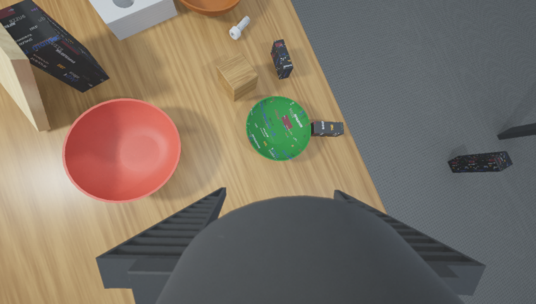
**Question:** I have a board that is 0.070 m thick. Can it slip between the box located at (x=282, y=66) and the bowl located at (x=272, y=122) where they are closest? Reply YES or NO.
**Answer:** NO

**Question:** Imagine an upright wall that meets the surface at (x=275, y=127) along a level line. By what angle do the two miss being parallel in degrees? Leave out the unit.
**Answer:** 90

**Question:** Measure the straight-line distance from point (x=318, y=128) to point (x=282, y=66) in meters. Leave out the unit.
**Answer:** 0.126

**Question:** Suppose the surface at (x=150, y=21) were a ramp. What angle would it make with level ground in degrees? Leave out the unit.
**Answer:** 90

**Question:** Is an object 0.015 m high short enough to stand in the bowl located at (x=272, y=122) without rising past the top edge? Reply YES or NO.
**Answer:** YES

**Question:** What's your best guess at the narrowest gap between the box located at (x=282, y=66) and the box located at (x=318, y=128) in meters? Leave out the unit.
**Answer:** 0.099

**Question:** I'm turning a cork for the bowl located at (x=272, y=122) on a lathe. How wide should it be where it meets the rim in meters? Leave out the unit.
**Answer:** 0.108

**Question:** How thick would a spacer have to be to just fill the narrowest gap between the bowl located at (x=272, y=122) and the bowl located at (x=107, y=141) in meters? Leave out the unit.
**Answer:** 0.097

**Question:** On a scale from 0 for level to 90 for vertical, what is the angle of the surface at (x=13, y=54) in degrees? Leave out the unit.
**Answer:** 36

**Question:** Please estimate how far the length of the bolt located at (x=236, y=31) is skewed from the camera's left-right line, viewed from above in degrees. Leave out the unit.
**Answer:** 55

